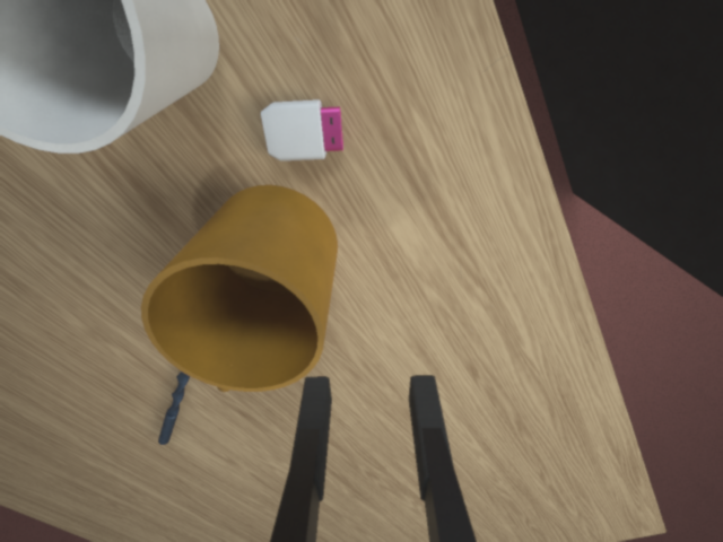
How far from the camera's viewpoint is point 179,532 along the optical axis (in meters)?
0.50

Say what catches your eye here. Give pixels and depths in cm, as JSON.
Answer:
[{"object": "mug", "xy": [246, 306], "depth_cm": 23.2}, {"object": "cup", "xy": [93, 67], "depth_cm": 15.3}, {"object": "plug", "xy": [302, 130], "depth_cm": 18.3}]

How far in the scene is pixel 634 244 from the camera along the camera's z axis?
126.8cm

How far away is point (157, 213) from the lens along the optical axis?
0.737ft

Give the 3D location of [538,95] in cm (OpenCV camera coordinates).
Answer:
(52.3, -51.9, 100.4)

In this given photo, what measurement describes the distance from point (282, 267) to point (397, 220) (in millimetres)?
101

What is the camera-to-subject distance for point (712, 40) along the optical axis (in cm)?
43.8

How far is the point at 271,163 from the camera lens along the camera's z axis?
20.5cm

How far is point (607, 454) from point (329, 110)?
17.69 inches

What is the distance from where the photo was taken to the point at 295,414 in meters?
0.34

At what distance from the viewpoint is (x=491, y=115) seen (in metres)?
0.19

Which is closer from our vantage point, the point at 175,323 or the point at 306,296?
the point at 306,296

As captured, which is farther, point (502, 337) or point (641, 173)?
point (641, 173)

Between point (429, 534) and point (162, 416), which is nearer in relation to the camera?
point (429, 534)

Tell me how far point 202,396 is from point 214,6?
1.019ft

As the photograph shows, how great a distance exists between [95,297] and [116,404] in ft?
0.46

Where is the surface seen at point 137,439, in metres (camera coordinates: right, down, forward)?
(-0.245, 0.185, 0.371)

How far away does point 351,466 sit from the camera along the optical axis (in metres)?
0.40
